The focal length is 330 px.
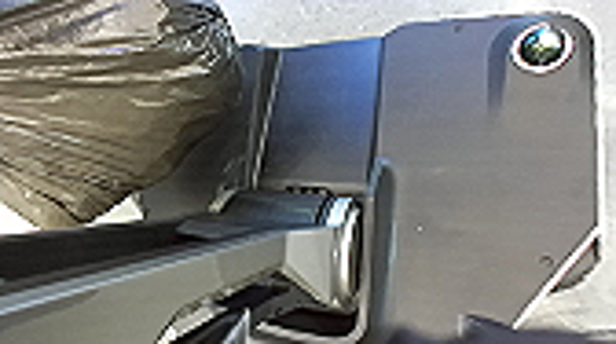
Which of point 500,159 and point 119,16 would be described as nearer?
point 119,16

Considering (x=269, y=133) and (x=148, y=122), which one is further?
(x=269, y=133)

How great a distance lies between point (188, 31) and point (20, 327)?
26.7 cm

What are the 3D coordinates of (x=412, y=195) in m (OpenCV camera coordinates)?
(0.125, 0.028, 0.393)

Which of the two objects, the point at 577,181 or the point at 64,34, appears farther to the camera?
the point at 577,181

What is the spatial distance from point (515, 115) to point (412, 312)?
250mm

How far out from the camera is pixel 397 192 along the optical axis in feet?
1.307

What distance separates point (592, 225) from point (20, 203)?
578mm

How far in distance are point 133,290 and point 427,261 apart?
1.027 feet

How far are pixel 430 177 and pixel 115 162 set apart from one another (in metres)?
0.343

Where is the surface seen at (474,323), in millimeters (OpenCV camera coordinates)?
(49, 44, 96)

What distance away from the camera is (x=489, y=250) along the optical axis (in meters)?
0.361

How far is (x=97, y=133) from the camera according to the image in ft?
1.022

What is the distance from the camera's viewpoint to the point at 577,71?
350mm

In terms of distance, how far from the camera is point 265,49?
0.492 meters

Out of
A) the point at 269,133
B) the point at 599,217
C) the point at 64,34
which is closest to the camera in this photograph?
the point at 64,34

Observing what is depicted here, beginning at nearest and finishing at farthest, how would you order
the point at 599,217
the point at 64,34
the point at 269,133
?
the point at 64,34 → the point at 599,217 → the point at 269,133

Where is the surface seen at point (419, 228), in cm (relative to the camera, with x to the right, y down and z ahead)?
(13.1, 6.6, 38.6)

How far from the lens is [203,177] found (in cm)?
50.3

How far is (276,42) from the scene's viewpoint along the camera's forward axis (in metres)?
0.781

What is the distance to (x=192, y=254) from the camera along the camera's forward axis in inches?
7.47

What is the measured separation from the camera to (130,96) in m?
0.307

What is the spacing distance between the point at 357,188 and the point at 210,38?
0.235 meters
